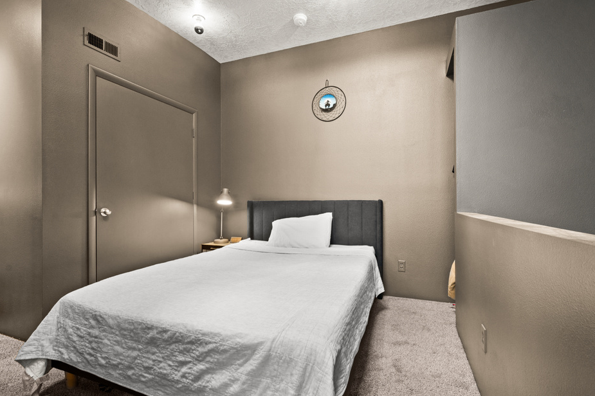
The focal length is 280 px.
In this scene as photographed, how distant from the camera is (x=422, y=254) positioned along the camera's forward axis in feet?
9.53

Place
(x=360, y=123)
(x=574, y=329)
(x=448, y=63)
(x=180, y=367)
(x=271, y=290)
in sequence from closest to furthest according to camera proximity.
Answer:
(x=574, y=329) < (x=180, y=367) < (x=271, y=290) < (x=448, y=63) < (x=360, y=123)

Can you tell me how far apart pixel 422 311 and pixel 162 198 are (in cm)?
289

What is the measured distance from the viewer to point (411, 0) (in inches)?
103

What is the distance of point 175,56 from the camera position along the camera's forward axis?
10.6ft

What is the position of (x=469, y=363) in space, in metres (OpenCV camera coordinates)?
(1.10, 1.05, 1.73)

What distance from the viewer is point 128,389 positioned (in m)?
1.29

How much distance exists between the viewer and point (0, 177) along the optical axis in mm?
2310

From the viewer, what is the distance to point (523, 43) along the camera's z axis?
1.84 m

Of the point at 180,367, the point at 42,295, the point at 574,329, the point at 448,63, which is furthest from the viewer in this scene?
the point at 448,63

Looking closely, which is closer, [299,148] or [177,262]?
[177,262]

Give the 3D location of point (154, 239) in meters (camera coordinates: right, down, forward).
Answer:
(-1.49, 0.43, 2.95)

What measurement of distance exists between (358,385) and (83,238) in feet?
7.75

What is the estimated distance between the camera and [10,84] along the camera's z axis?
2247mm

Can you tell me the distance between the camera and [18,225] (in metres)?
2.20

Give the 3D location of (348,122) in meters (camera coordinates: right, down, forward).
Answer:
(0.60, -0.88, 3.22)

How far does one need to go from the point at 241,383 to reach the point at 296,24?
10.6 feet

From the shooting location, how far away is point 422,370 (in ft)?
5.56

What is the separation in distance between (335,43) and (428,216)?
89.6 inches

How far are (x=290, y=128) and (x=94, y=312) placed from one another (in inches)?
107

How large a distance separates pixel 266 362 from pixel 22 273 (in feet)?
7.55

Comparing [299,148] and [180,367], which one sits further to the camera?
[299,148]

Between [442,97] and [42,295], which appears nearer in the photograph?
[42,295]
